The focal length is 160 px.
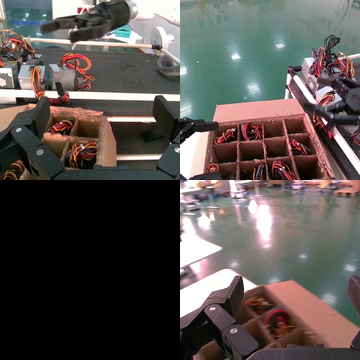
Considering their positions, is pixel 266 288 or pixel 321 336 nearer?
pixel 321 336

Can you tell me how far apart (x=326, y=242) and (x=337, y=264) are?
679 millimetres

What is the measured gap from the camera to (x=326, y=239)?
2678mm

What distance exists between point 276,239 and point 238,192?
380.5 cm

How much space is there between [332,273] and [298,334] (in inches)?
64.55

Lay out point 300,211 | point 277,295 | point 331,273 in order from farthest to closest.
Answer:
point 300,211 → point 331,273 → point 277,295

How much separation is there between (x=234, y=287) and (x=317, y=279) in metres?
1.819

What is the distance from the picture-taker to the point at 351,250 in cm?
230.8

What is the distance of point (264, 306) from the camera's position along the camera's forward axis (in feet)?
1.557

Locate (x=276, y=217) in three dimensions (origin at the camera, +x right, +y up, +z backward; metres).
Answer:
(0.169, 1.230, -3.834)

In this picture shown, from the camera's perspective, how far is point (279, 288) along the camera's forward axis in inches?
22.09

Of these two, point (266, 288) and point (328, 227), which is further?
point (328, 227)

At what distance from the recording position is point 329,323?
0.423 metres

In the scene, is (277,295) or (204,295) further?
(204,295)

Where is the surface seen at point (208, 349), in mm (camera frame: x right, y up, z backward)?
(-145, -191, -402)

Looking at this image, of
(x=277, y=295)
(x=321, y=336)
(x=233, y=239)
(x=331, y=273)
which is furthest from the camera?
(x=233, y=239)

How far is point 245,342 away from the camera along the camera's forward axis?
0.248 feet

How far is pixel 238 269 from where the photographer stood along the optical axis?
2145mm

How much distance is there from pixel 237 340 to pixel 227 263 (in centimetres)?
228.8

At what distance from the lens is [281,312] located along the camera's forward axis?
17.55 inches

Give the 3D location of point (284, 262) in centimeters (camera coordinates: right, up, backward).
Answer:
(19.9, 10.3, -220.6)

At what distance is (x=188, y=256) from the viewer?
1.265m

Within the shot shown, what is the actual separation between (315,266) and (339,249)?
0.619 m
